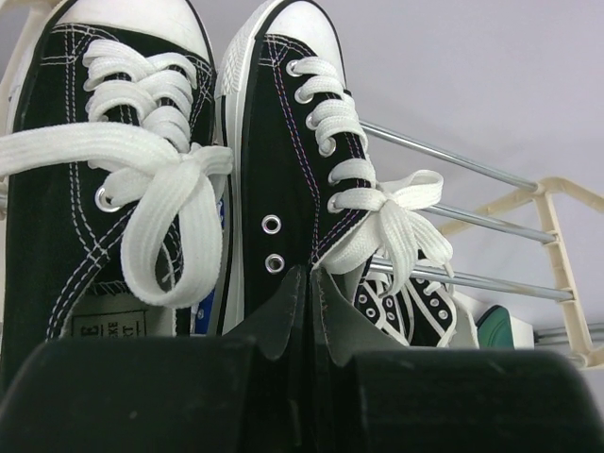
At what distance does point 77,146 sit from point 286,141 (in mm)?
86

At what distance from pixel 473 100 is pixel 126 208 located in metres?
0.37

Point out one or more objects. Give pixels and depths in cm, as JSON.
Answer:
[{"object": "black-and-white sneakers", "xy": [283, 179], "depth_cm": 16.3}]

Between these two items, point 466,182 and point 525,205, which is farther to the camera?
point 466,182

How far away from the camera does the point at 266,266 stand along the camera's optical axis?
6.02 inches

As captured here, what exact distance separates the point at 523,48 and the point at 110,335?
0.39 m

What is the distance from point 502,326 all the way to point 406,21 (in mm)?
637

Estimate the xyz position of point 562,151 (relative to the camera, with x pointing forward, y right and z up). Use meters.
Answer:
(0.412, 0.289, 0.086)

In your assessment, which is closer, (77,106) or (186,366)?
(186,366)

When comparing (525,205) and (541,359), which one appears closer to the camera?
(541,359)

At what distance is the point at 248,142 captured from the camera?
16.7 cm

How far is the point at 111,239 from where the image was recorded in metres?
0.11

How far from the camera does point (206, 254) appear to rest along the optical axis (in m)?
0.10

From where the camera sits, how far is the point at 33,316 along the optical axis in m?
0.10

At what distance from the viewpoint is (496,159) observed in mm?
443

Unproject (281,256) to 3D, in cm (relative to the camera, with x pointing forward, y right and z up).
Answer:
(15.5, -1.0, -1.2)

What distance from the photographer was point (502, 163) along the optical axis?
0.45m

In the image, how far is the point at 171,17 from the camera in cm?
18.1
